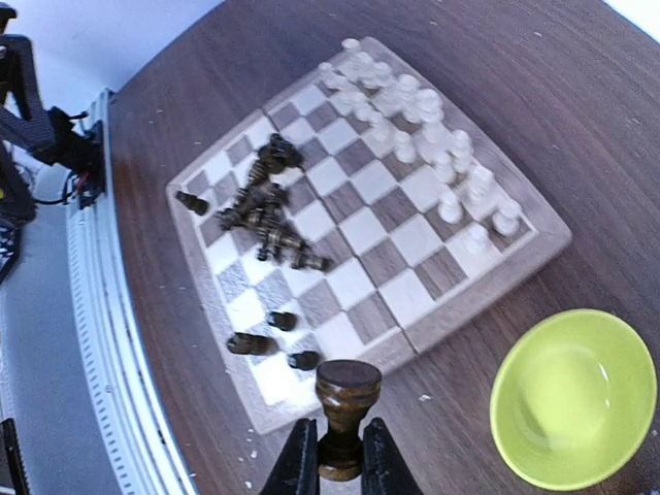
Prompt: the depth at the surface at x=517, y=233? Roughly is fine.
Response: 229 millimeters

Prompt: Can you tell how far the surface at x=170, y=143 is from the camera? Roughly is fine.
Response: 434 millimeters

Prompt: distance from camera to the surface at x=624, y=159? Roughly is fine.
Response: 231 millimeters

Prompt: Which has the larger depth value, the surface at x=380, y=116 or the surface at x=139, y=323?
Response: The surface at x=139, y=323

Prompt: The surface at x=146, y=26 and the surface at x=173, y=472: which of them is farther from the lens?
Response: The surface at x=146, y=26

